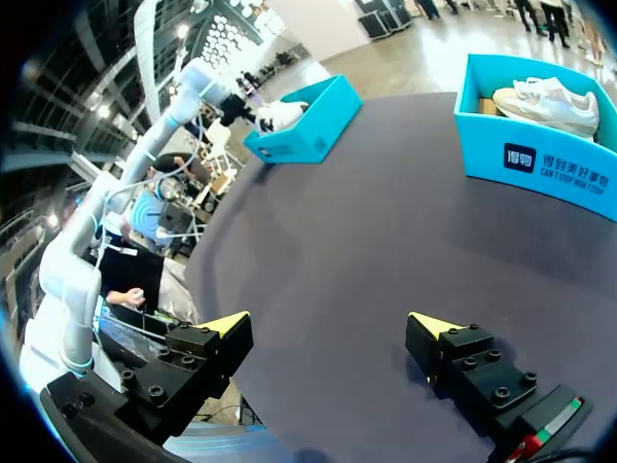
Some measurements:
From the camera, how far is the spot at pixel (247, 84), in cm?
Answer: 572.4 centimeters
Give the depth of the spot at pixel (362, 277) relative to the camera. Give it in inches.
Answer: 14.5 inches
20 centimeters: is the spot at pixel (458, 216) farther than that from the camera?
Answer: yep
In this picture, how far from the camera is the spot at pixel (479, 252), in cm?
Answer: 25.2 centimeters
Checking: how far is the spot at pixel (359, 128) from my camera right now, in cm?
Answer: 59.4 centimeters
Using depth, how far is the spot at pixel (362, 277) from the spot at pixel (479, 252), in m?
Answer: 0.207 meters
